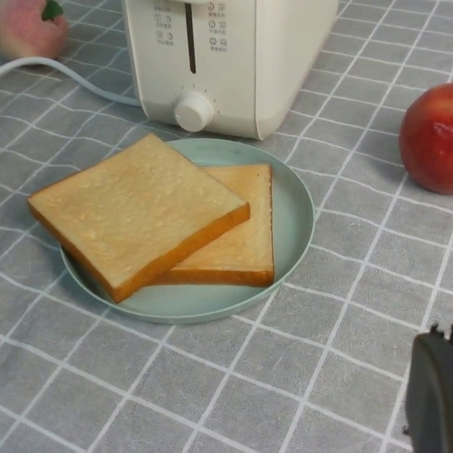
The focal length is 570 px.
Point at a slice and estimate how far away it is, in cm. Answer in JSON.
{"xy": [137, 211], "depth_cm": 39.9}
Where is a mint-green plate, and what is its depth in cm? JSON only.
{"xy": [184, 304], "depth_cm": 38.1}
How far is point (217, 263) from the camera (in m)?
0.385
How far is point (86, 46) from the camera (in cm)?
64.9
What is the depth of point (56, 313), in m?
0.385
